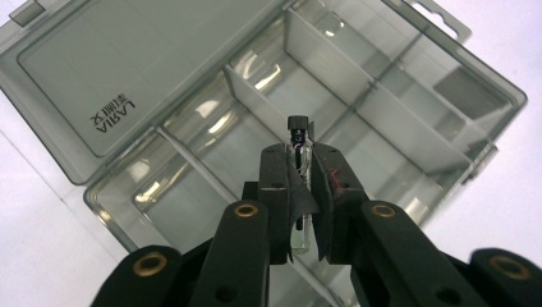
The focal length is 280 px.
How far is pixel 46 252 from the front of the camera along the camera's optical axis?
0.548 ft

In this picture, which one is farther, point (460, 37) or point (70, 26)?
point (70, 26)

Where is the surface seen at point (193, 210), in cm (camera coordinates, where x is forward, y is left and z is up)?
(17.2, 4.8, -3.5)

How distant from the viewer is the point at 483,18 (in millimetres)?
202

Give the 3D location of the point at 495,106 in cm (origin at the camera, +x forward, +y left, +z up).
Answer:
(15.9, -12.9, 2.7)

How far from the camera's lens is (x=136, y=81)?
0.189m

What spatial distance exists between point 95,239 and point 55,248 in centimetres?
2.4

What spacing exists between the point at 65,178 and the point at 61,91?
0.060 meters

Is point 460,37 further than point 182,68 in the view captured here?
No

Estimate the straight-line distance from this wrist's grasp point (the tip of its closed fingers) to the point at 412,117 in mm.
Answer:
75

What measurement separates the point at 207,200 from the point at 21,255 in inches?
4.58

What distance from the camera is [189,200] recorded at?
0.567 feet

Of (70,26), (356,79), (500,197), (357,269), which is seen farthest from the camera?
(70,26)

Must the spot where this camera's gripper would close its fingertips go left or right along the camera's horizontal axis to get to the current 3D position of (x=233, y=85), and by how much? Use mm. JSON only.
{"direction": "left", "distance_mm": 32}

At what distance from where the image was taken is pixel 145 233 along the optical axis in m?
0.170

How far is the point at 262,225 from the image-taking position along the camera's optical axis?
66mm

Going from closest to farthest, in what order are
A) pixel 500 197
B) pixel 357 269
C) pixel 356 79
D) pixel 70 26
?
pixel 357 269
pixel 356 79
pixel 500 197
pixel 70 26

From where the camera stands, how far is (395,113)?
15.2 centimetres

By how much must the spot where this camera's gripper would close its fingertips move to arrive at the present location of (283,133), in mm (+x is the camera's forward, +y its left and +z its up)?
(53, 3, 20)

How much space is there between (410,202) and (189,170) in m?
0.141

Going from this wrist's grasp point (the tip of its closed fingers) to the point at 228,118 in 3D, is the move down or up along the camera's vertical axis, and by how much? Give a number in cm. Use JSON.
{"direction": "up", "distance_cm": 3.1}

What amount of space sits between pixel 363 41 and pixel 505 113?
0.316 feet

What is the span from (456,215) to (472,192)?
1.9cm

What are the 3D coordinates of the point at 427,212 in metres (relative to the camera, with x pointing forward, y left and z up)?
(0.173, -0.098, -0.037)

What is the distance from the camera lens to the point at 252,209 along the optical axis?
7.3cm

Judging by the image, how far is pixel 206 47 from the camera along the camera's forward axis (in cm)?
19.4

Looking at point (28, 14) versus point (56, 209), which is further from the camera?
point (28, 14)
